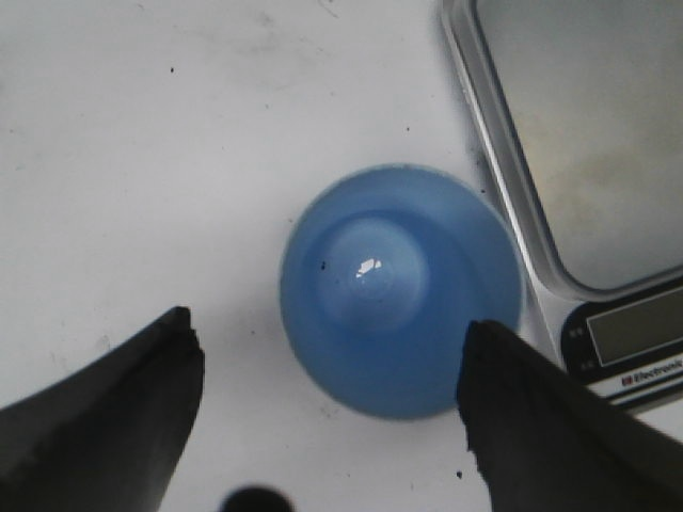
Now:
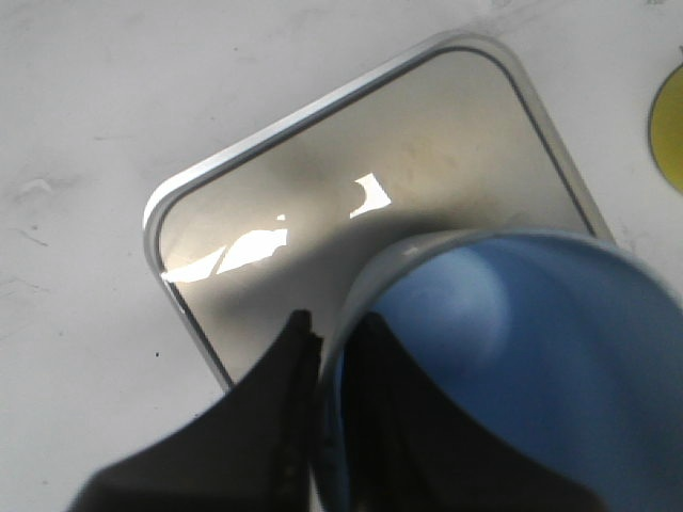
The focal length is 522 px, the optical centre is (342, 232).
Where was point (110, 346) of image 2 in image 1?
[373, 114]
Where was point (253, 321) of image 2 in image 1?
[541, 77]
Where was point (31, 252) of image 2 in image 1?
[326, 22]
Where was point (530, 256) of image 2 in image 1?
out of view
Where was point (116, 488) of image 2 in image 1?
on the gripper
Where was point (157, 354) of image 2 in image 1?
[409, 130]
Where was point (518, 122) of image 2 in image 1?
out of view
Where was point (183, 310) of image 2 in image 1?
[486, 57]
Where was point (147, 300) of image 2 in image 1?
[411, 82]
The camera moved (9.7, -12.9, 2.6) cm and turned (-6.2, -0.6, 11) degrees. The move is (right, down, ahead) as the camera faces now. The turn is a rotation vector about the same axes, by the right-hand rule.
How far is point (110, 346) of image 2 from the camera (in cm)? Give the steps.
Same point in image 1: (373, 114)
Lens distortion: small
Corrected for the turn = (373, 114) rotated by (6.2, 0.6, -11) degrees = (350, 49)
Shift in y = 49 - 346 = -297 px
Pixels from centre = 49 - 232 = -183 px
Depth = (focal length · move down - pixels from centre · move ahead) / shift = (522 · (-12.9) - (-183) · 2.6) / (-297) = (-6733.8 - (-475.8)) / (-297) = -6258 / (-297) = 21.1 cm
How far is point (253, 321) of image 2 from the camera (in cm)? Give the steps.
Same point in image 1: (541, 77)
Lens distortion: small
Corrected for the turn = (541, 77) rotated by (6.2, 0.6, -11) degrees = (516, -25)
Shift in y = -25 - 321 = -346 px
Pixels from centre = -25 - 232 = -257 px
Depth = (focal length · move down - pixels from centre · move ahead) / shift = (522 · (-12.9) - (-257) · 2.6) / (-346) = (-6733.8 - (-668.2)) / (-346) = -6065.6 / (-346) = 17.5 cm
